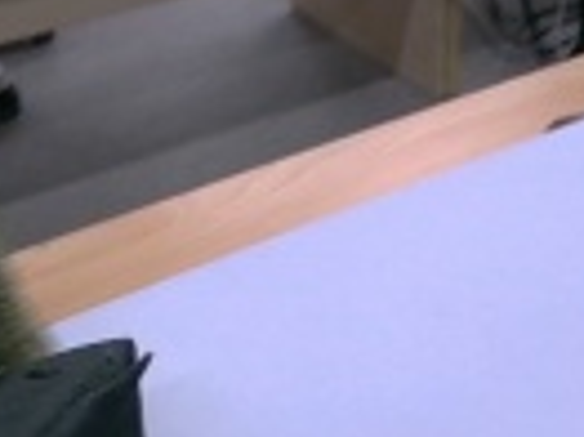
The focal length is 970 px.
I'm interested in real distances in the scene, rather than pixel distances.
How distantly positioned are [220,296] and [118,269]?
0.08 metres

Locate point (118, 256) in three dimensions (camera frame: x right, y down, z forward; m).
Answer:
(-0.090, 0.021, 0.525)

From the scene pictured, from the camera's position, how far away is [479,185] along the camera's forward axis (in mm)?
519

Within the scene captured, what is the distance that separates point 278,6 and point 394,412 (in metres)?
2.04

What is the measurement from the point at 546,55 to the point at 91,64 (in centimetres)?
94.6

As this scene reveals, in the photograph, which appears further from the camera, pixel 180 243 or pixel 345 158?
pixel 345 158

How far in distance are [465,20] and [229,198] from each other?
1444 mm

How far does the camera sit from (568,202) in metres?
0.50

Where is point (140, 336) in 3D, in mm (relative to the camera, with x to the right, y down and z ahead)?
(-66, 53, 439)

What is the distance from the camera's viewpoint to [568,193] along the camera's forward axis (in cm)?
50.3

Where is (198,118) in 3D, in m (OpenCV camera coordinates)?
(-0.171, -0.186, 1.920)

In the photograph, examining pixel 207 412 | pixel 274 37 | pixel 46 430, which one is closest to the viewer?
pixel 46 430

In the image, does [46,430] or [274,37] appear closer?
[46,430]

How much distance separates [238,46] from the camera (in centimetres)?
217.4

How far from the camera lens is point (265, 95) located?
197.1 centimetres

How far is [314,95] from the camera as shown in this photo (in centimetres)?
195.6

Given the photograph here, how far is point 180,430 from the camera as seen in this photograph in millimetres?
388

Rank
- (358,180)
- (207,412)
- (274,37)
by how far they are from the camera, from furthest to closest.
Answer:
(274,37) → (358,180) → (207,412)

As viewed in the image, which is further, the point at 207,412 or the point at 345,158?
the point at 345,158

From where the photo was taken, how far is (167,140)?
1853 millimetres

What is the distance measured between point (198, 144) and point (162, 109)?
0.16 meters

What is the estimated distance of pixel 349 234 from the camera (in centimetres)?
48.9

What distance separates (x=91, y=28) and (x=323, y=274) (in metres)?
1.93
